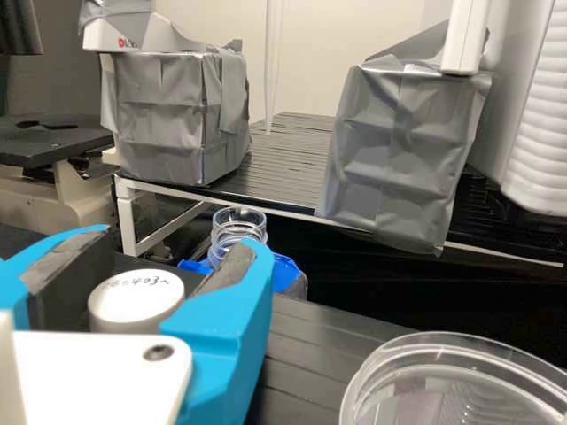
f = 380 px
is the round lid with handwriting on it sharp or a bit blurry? a bit blurry
Of the spot at pixel [451, 297] and the spot at pixel [154, 74], which has the smaller depth? The spot at pixel [154, 74] sits closer.
what depth is the spot seen at [283, 270] at Roughly 25.8 cm.
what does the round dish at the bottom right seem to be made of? it looks like clear plastic.
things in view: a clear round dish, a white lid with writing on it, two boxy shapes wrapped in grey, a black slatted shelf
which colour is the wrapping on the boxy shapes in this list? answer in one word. grey
Guess how far the spot at pixel [207, 262] is from the lens. 25.3 cm.
